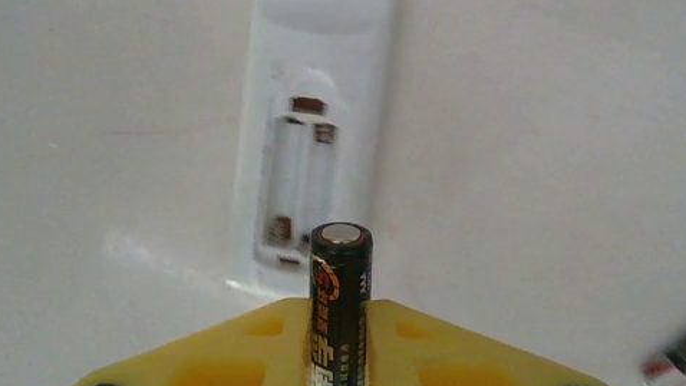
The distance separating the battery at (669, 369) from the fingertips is 0.175 metres.
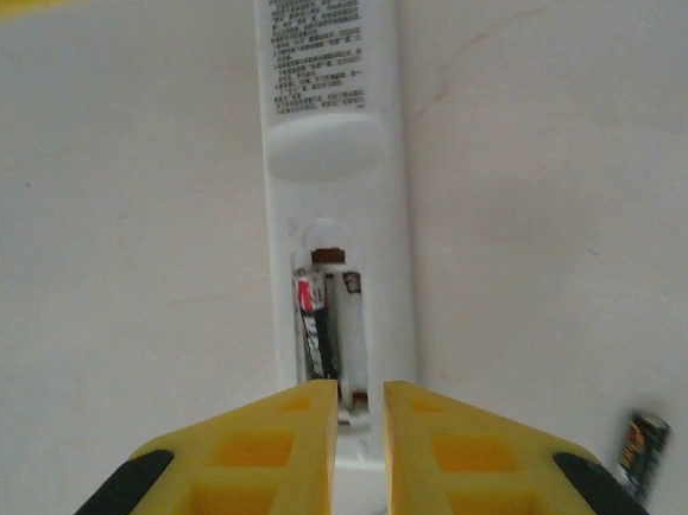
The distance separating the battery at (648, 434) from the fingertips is 0.100 metres.
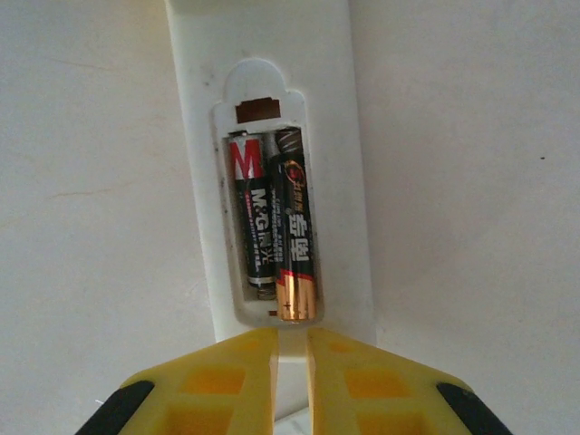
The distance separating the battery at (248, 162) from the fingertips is 0.049 metres.
